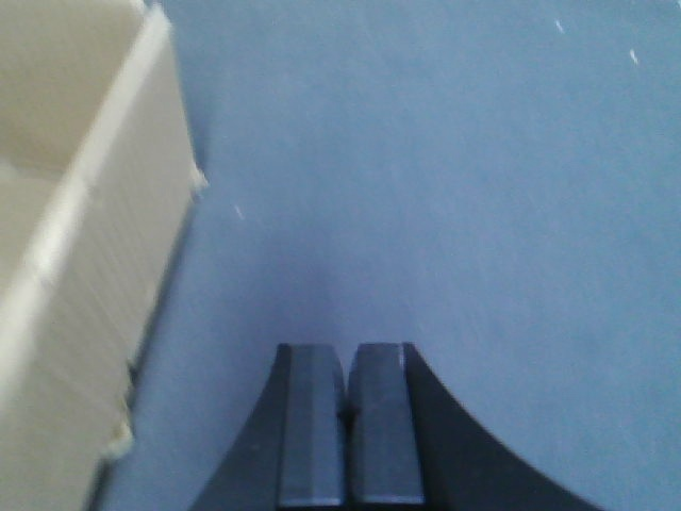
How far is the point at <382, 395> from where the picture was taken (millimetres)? ~93 millimetres
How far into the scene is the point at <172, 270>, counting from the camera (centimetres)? ~42.8 centimetres
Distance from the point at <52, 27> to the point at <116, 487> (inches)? ~11.6 inches
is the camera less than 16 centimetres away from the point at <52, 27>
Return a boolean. false
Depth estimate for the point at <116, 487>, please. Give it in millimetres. ~349 millimetres
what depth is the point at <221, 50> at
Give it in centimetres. ~56.2 centimetres
